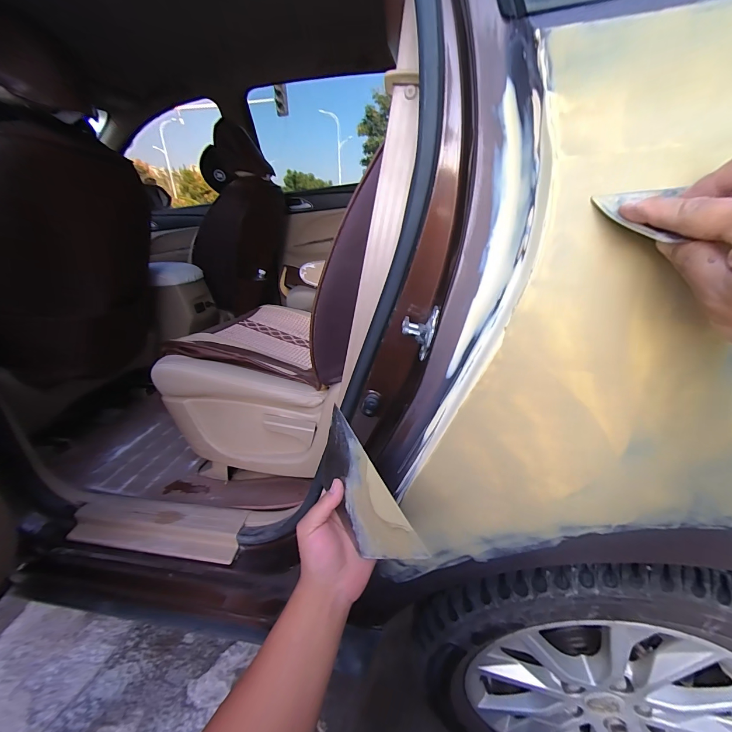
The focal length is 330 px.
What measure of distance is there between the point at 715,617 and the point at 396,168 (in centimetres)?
69.9

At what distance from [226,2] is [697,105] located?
6.772 ft

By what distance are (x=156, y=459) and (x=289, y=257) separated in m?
1.291

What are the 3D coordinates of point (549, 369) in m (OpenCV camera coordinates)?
(0.171, 0.003, 0.309)

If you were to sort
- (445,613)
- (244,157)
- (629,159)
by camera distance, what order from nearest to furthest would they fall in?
(629,159)
(445,613)
(244,157)

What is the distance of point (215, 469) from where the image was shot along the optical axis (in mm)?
893

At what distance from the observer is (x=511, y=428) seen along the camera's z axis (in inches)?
13.10

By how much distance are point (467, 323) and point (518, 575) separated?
0.376 meters

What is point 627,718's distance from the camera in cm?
54.0

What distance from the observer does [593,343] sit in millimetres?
294

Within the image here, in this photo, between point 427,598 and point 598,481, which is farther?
point 427,598

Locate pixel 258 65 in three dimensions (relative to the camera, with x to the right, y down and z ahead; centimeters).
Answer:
(-53.6, -149.9, 165.5)

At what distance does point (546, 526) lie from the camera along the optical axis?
358mm

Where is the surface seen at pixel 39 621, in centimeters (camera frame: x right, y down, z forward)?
(-98.0, 76.6, 99.7)

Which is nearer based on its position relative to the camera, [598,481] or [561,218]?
[561,218]

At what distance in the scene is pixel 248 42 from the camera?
1.594 metres

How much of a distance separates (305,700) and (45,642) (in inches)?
44.94

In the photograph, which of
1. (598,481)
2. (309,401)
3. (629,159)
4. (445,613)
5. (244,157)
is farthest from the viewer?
(244,157)

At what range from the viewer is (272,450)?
0.740m

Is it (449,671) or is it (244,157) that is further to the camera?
(244,157)

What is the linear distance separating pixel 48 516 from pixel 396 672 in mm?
923

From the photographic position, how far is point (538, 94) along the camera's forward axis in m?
0.274

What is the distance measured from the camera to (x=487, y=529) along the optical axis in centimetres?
37.9
